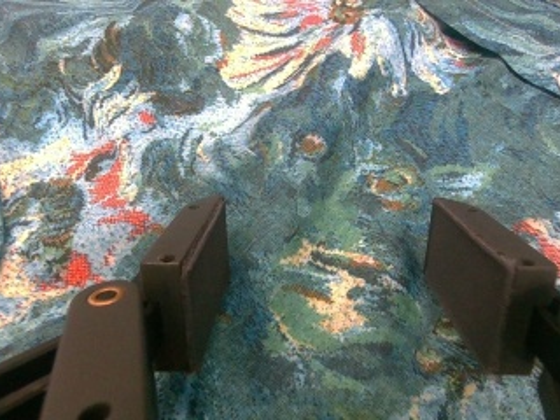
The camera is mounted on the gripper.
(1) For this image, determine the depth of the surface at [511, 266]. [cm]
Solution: 6.1 centimeters
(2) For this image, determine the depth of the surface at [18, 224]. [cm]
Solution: 11.9 centimeters
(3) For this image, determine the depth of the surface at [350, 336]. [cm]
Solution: 10.0 centimeters
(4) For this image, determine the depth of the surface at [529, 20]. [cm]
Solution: 16.5 centimeters
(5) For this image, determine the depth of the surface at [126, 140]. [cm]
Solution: 13.5 centimeters
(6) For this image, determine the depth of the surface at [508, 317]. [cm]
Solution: 6.3 centimeters
